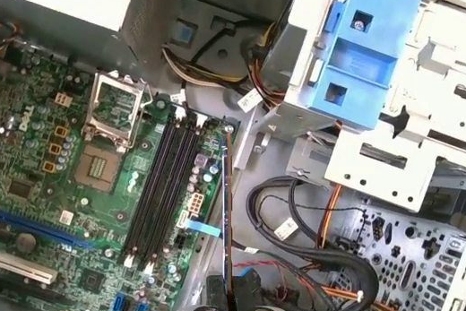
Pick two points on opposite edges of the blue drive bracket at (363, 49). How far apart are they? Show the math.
Real span ~ 4.4 cm
Opposite edges: (323, 35), (396, 62)
Span in the image = sqrt((396 - 323)**2 + (62 - 35)**2) = 78 px
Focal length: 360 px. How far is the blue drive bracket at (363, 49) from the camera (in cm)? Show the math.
Distance = focal length * real span / span in the image = 360 * 4.4 / 78 = 20.3 cm
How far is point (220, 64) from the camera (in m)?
0.360
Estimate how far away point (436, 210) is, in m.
0.235
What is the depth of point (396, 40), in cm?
19.7
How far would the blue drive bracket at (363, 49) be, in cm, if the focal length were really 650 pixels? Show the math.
Distance = focal length * real span / span in the image = 650 * 4.4 / 78 = 36.7 cm
